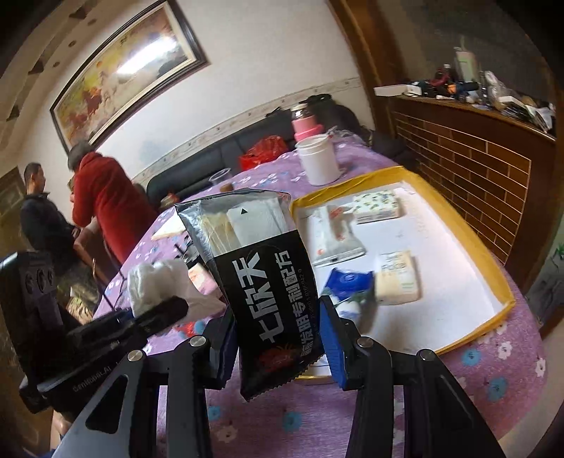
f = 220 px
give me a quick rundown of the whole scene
A black gripper is in front of a table with a purple patterned cloth, with a black and silver packet at its jaws. Behind the packet is a white tray with a yellow rim holding a few small packaged items. Two people are off to the left, and a framed picture hangs on the wall above a dark sofa.
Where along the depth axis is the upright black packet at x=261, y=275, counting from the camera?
About 0.11 meters
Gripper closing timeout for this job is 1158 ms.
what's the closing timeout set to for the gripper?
The gripper closing timeout is 1158 ms.
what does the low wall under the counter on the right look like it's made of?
It looks like brown brick or brick-style tile with pale joints.
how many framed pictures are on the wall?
There is one framed picture on the wall.
